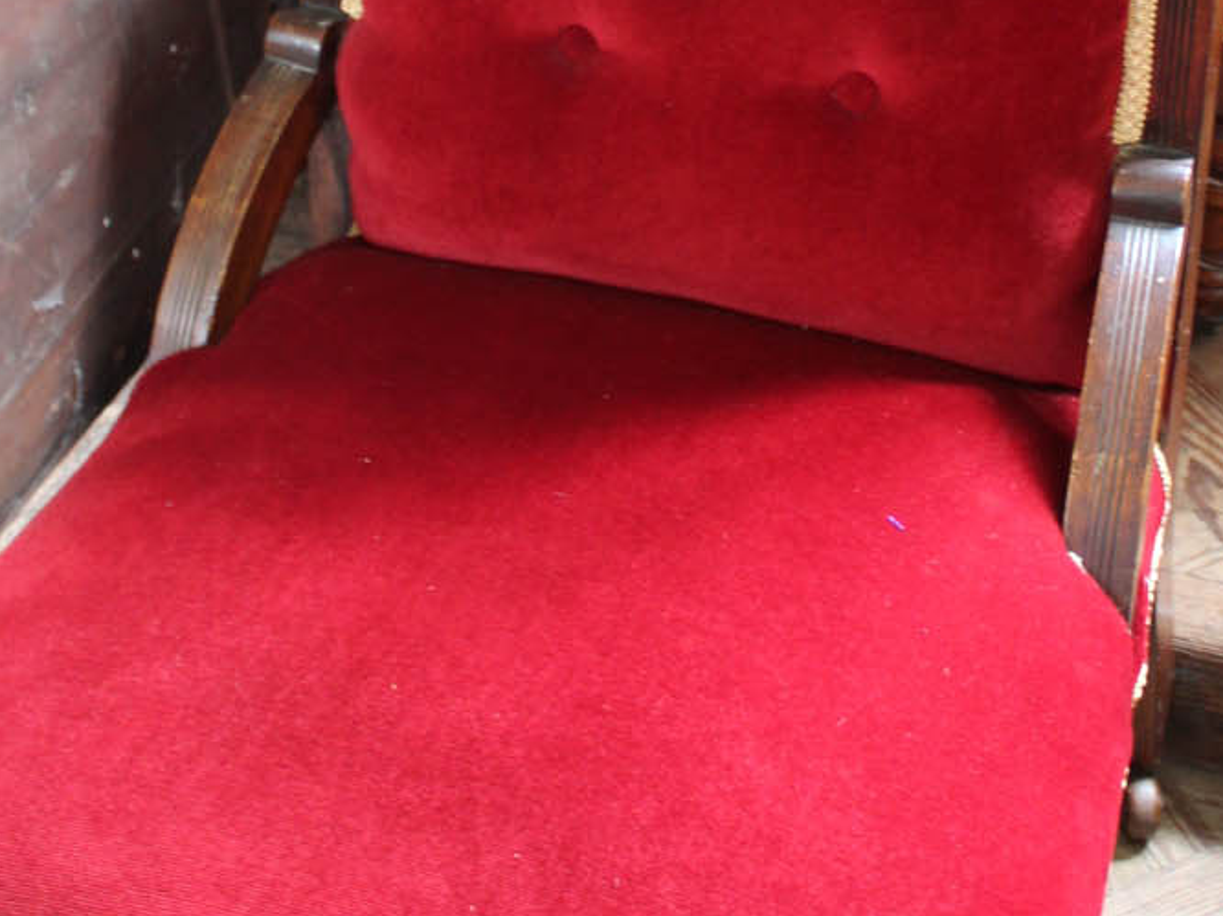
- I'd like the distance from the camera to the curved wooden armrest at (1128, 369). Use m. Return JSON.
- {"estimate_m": 1.66}
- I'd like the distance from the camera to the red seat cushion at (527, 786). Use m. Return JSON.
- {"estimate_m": 1.53}
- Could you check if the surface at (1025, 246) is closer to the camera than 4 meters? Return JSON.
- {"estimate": true}
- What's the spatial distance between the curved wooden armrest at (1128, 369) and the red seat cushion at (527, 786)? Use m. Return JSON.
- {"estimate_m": 0.34}
